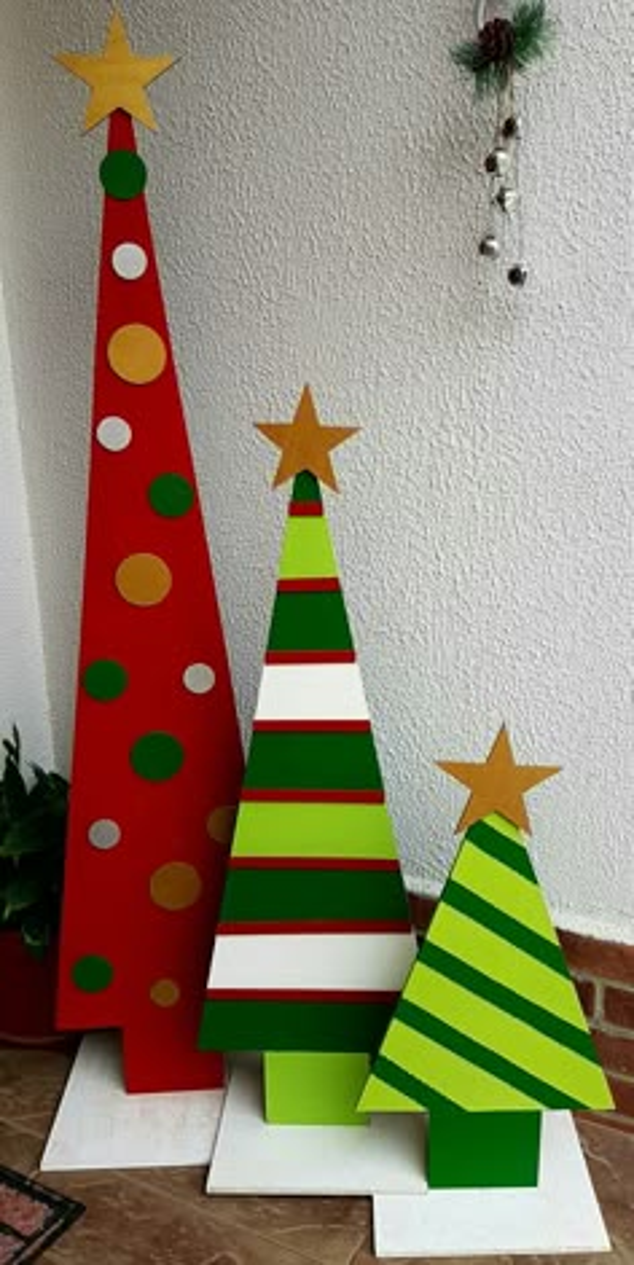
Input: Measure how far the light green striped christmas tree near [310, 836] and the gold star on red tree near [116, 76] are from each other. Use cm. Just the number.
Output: 114.3
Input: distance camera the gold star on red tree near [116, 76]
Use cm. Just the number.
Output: 247.3
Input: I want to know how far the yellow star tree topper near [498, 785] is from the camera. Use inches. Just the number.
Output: 94.9
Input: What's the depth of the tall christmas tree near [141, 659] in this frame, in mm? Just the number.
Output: 2631
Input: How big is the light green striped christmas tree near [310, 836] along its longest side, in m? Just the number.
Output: 1.086
